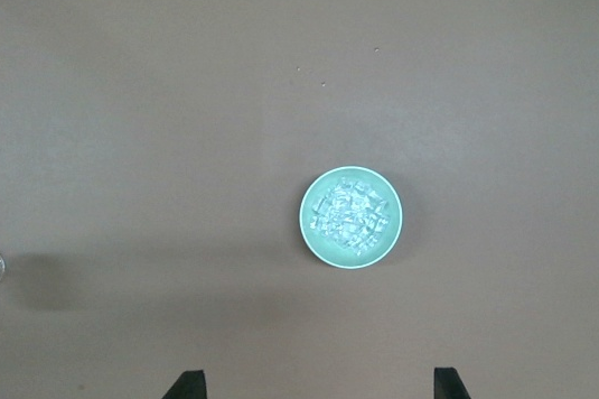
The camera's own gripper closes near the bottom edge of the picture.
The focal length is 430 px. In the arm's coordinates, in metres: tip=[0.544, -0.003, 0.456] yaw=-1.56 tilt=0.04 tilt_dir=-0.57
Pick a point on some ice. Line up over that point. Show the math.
Ice: pixel (349, 217)
Spot straight below the gripper: (330, 240)
Gap right in the image: about 0.026 m
Gap up in the image: about 0.031 m
Image right, in the arm's axes = (cos(yaw), sin(yaw)) = (cos(-1.56), sin(-1.56)) = (0.011, -1.000)
Image up, in the arm's axes = (-sin(yaw), cos(yaw)) = (1.000, 0.011)
Move = gap right * image right + gap up * image up = 0.026 * (0.011, -1.000) + 0.031 * (1.000, 0.011) = (0.031, -0.026) m
New position = tip + move = (0.544, -0.003) + (0.031, -0.026) = (0.575, -0.029) m
Length of the move = sqrt(0.031^2 + (-0.026)^2) = 0.040 m
Lined up before the move (within 0.02 m)? 0.040 >= 0.02, so no
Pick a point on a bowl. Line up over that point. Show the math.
Bowl: pixel (342, 257)
Spot straight below the gripper: (330, 240)
Gap right in the image: about 0.015 m
Gap up in the image: about -0.023 m
Image right, in the arm's axes = (cos(yaw), sin(yaw)) = (cos(-1.56), sin(-1.56)) = (0.011, -1.000)
Image up, in the arm's axes = (-sin(yaw), cos(yaw)) = (1.000, 0.011)
Move = gap right * image right + gap up * image up = 0.015 * (0.011, -1.000) + (-0.023) * (1.000, 0.011) = (-0.023, -0.015) m
New position = tip + move = (0.544, -0.003) + (-0.023, -0.015) = (0.521, -0.018) m
Length of the move = sqrt((-0.023)^2 + (-0.015)^2) = 0.027 m
Lined up before the move (within 0.02 m)? 0.027 >= 0.02, so no
